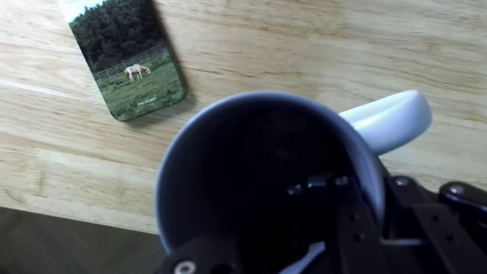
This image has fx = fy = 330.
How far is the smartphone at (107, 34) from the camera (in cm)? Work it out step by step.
Actual size ≈ 7.6 cm
Endpoints: (79, 46), (157, 14)
Apparent size = √((157 - 79)² + (46 - 14)²) = 84 px
Distance = focal length · actual size / apparent size = 330 · 7.6 / 84 = 29.9 cm
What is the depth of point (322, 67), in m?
0.299
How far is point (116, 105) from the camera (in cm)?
30.4
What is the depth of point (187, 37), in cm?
29.8
